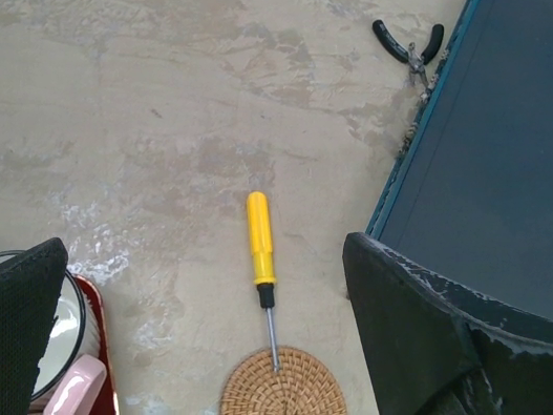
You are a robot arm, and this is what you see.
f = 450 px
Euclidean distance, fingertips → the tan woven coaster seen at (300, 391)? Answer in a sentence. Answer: The distance from the fingertips to the tan woven coaster is 10.0 in.
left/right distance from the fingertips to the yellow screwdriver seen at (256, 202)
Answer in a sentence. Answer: The lateral move that lines the hand up with the yellow screwdriver is 1.2 in right.
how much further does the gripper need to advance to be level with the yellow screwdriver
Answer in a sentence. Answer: The along-axis distance from the fingertips to the yellow screwdriver works out to 6.4 in.
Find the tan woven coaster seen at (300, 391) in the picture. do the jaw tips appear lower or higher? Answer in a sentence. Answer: The jaw tips are higher in the picture.
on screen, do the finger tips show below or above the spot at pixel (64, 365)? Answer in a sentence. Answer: The finger tips appear above the spot at pixel (64, 365) in the 2D image.
